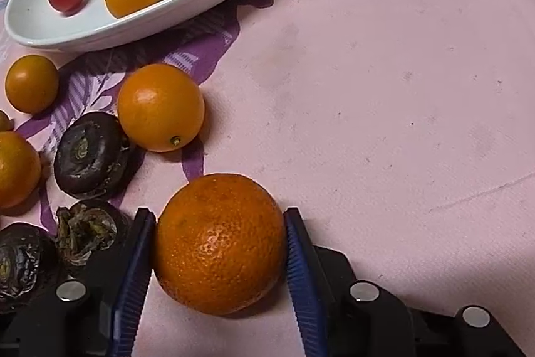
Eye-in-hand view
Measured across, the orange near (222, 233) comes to 4 cm.
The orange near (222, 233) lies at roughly 10 cm from the camera.
